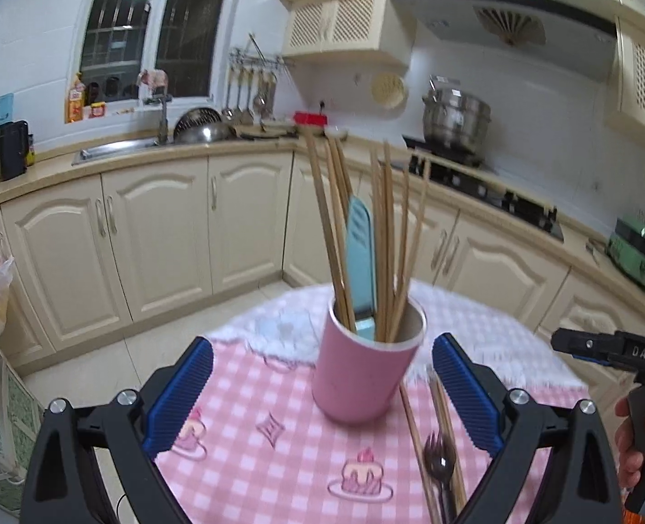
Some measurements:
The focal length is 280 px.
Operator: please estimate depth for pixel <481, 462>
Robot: 0.190m
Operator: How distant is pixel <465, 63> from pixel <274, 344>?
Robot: 1.518m
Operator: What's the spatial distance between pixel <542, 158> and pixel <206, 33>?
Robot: 1.910m
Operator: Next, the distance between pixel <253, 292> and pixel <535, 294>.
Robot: 1.312m
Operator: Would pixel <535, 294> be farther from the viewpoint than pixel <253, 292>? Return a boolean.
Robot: false
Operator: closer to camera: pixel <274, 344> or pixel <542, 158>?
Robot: pixel <274, 344>
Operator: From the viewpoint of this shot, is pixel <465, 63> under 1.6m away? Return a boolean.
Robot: true
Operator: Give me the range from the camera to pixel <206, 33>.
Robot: 1.127m
